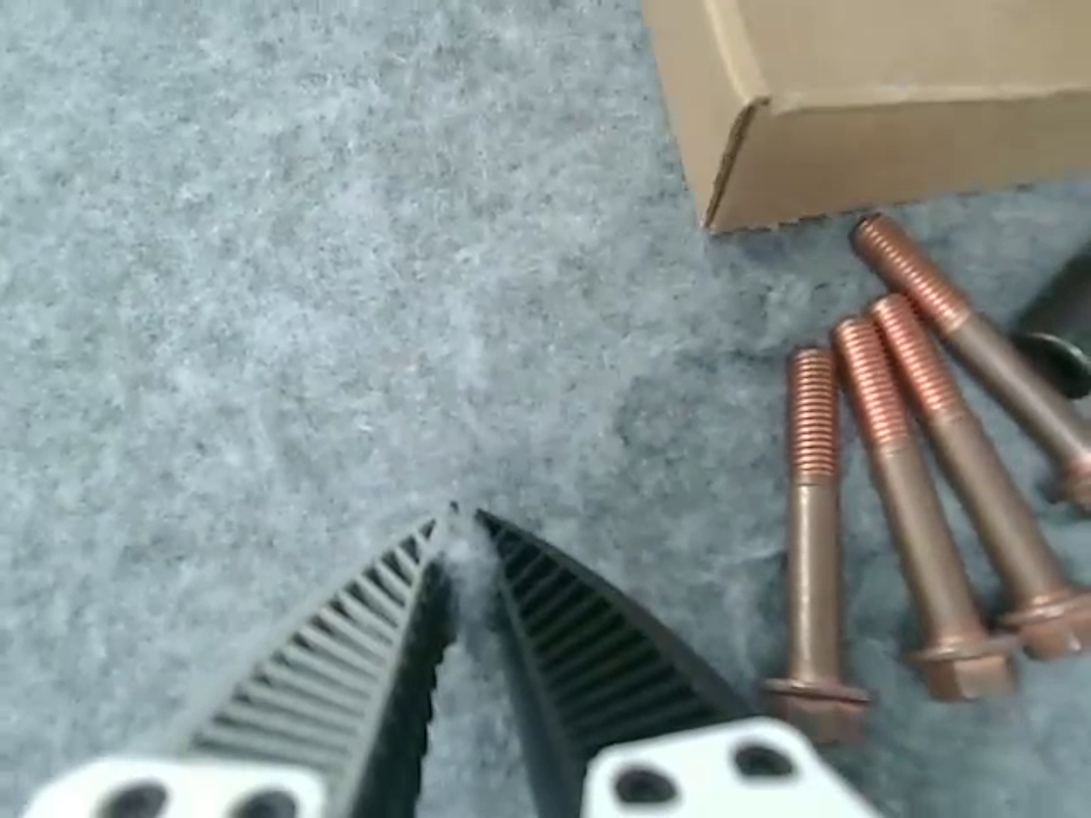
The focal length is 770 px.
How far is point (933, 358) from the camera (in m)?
0.153
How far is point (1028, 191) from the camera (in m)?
0.171
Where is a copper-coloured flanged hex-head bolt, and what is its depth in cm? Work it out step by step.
Pixel: (812, 697)
Edges: (787, 401), (821, 742)
Span in the image = √((821 - 787)² + (742 - 401)²) = 343 px
Real span ≈ 6.3 cm
Depth = focal length × real span / span in the image = 770 × 6.3 / 343 = 14.1 cm
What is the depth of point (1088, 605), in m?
0.137
